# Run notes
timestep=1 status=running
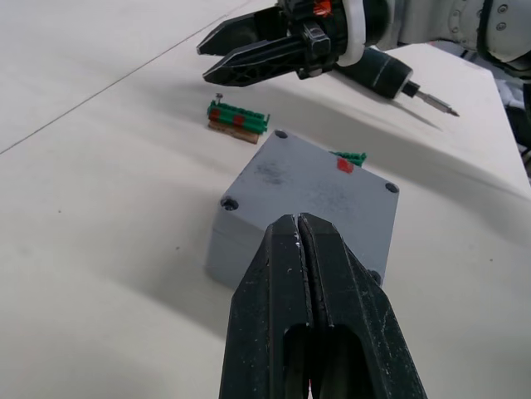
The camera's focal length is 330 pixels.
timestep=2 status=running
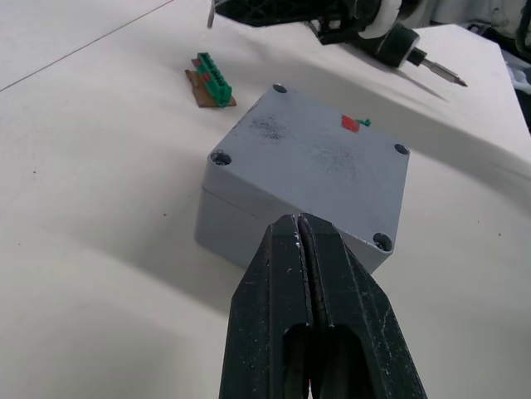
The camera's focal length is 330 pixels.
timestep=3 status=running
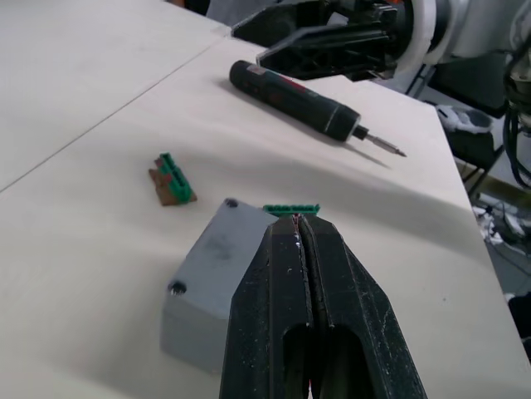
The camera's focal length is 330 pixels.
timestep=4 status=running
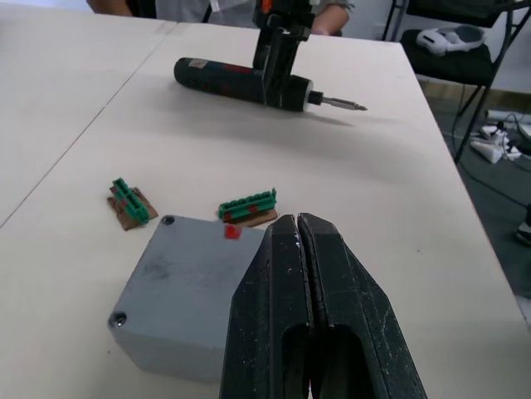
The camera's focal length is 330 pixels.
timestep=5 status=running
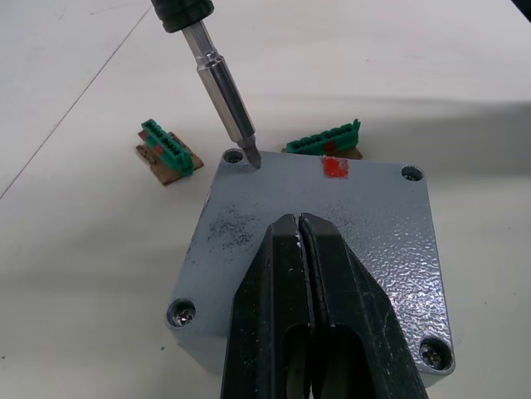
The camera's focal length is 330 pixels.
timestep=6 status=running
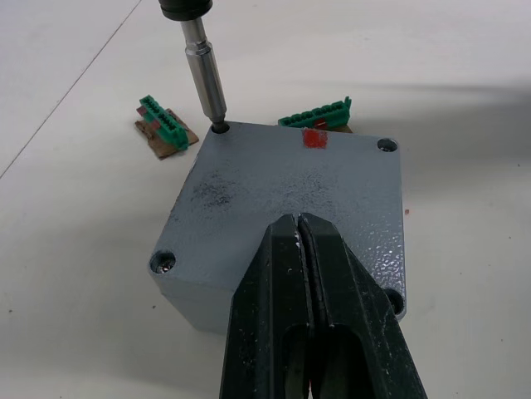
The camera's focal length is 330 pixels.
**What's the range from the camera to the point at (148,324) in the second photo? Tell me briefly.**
Depth: 4.8 in.

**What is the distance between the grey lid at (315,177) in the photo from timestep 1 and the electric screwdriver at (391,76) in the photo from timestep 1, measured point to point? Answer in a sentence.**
I get 10.0 in.

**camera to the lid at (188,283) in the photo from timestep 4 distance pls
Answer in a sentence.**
I'd estimate 6.2 in.

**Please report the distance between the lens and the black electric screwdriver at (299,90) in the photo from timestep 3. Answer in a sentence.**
It's about 14.7 in away.

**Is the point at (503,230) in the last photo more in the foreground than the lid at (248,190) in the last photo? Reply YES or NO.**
NO

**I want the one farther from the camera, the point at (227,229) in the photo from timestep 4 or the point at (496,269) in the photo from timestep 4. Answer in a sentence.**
The point at (496,269) in the photo from timestep 4 is deeper.

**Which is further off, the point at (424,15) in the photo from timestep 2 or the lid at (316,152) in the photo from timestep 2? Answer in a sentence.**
The point at (424,15) in the photo from timestep 2 lies farther out.

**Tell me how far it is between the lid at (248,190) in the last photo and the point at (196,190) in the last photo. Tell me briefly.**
Best guess: 0.7 in.

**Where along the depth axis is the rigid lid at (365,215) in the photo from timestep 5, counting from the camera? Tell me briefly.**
4.2 in.

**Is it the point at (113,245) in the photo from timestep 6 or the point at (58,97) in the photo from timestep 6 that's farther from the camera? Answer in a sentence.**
It would be the point at (58,97) in the photo from timestep 6.

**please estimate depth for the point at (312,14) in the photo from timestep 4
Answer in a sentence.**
The camera is 11.5 in from the point at (312,14) in the photo from timestep 4.

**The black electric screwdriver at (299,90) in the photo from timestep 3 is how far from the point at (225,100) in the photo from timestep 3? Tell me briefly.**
About 3.3 in.

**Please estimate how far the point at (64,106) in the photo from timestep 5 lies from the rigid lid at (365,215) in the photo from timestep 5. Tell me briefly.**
Around 9.2 in, point to point.

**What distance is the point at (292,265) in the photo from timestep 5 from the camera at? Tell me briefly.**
About 2.9 in.

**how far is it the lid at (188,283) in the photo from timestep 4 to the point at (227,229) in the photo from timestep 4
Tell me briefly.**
About 1.5 in, straight-line.

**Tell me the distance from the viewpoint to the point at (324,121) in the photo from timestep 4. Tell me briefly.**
Roughly 14.2 in from the viewpoint.

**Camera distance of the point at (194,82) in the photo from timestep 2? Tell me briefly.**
Maybe 8.9 in.

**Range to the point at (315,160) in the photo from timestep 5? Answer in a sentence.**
The camera is 4.9 in from the point at (315,160) in the photo from timestep 5.

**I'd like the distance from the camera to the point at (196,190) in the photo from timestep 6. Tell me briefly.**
Depth: 4.4 in.

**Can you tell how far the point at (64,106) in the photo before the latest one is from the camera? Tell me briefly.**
Estimated at 9.3 in.

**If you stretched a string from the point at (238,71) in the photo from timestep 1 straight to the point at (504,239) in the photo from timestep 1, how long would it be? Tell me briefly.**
Somewhere around 10.2 in.

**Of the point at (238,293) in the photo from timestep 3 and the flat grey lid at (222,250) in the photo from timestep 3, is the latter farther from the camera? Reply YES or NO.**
YES

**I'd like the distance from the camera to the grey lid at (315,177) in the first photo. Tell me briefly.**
Close to 6.8 in.

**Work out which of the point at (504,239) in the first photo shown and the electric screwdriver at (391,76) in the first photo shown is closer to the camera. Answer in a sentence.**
I'd say the point at (504,239) in the first photo shown.

